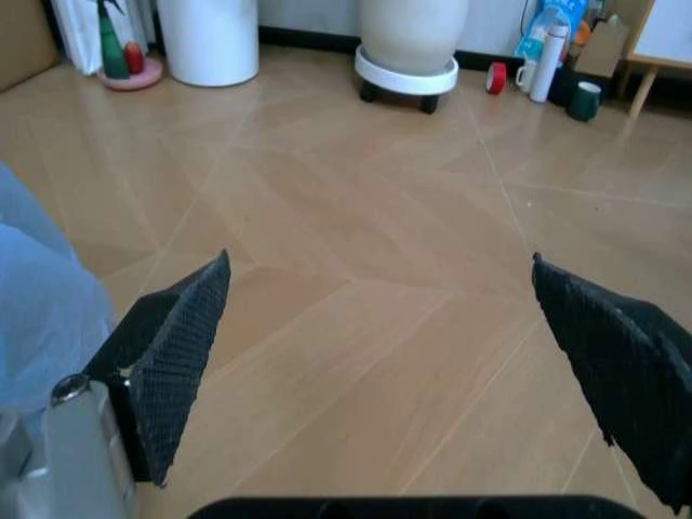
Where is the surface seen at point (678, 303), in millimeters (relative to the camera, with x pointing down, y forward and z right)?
(74, 756, 732)

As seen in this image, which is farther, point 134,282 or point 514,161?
point 514,161

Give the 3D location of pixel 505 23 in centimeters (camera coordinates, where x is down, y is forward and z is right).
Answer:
(-81.6, 160.4, 74.5)

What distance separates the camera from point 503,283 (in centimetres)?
74.6

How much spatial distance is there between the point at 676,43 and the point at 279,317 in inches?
65.64

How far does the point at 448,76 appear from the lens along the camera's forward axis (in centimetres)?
124.2

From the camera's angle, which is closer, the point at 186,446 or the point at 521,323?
the point at 186,446

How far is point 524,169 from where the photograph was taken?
108.3 cm

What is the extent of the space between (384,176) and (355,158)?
0.357ft

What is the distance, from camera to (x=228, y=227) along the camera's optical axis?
31.00 inches

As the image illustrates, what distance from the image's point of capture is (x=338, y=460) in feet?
1.608

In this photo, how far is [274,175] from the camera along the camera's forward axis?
939 mm

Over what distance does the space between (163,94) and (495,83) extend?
1.296 meters

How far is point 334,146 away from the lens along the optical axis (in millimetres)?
1075

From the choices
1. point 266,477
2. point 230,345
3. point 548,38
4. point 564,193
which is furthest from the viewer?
point 548,38

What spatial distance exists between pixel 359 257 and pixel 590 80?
50.48 inches

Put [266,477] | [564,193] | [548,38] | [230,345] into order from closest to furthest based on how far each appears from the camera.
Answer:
[266,477] < [230,345] < [564,193] < [548,38]

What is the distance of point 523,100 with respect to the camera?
1478 millimetres

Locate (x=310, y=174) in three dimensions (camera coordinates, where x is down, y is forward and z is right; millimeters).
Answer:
(-173, 960, -92)

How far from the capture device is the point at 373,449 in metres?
0.504

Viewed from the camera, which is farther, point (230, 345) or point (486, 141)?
point (486, 141)

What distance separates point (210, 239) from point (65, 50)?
3.492 ft

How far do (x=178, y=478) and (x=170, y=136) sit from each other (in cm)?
80.9
